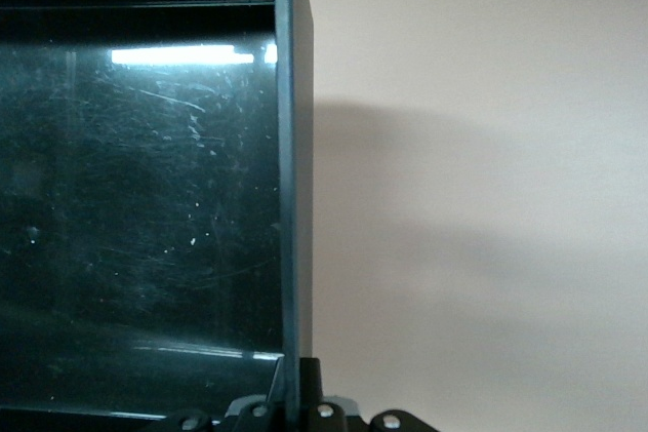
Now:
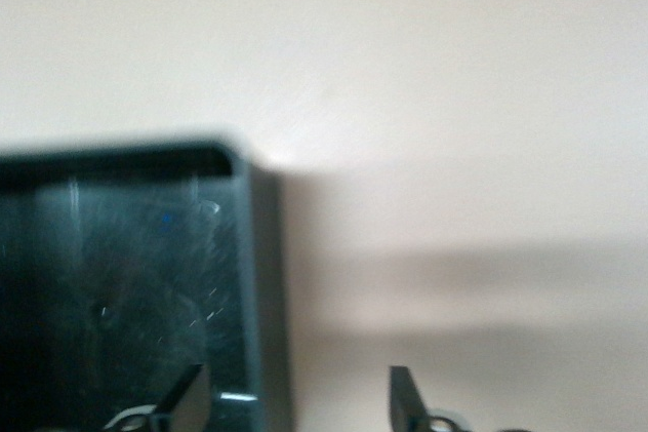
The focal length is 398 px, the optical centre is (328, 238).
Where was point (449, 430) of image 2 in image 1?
on the gripper
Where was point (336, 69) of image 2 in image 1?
out of view
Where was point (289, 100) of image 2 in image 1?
out of view
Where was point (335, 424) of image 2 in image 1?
out of view
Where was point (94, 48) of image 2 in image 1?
out of view
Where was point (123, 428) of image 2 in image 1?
on the gripper
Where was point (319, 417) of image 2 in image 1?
out of view
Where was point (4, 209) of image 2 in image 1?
out of view
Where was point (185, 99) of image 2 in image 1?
out of view
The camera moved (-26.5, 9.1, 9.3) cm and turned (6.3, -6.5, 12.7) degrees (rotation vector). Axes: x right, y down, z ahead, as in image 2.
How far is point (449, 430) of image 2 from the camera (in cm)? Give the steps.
Same point in image 1: it moves with the camera, so can't triangulate
Estimated depth ≈ 10.8 cm
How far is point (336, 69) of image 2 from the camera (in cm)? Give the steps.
Same point in image 1: out of view, so can't triangulate
Estimated depth ≈ 26.7 cm
